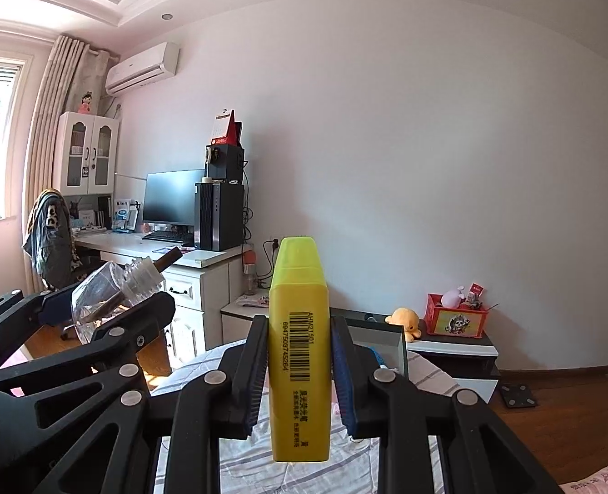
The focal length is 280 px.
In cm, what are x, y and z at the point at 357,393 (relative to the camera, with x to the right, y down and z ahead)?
(1.5, 4.1, 7.0)

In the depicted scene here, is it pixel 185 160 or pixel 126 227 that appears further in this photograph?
pixel 126 227

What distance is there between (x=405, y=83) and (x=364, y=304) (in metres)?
1.349

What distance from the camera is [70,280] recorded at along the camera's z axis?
124.2 centimetres

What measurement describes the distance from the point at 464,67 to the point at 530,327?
5.585 feet

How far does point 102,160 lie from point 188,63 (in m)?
1.114

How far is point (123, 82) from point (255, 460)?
275.5cm

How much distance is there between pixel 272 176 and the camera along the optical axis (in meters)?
1.656

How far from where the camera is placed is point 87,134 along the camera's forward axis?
66.67 inches

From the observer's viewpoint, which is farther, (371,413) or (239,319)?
(239,319)

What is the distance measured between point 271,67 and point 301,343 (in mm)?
1933

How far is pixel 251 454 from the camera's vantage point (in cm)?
28.8

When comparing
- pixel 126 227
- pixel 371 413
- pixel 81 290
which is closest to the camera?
pixel 371 413

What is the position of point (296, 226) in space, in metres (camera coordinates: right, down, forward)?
(-0.044, -0.121, 1.656)

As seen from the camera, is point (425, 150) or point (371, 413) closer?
point (371, 413)

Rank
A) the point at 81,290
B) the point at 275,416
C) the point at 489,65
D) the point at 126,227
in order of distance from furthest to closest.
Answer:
the point at 126,227 > the point at 489,65 > the point at 81,290 > the point at 275,416

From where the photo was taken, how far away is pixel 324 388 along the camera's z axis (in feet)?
0.309

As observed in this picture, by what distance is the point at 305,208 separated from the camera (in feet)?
5.342

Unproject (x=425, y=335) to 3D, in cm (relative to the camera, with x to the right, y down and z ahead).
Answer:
(62.8, 45.1, 129.5)

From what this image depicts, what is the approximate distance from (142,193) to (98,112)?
3.748 ft

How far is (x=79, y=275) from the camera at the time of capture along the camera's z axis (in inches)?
51.78

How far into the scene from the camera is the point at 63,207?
1.250 meters

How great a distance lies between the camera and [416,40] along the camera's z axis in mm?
1310
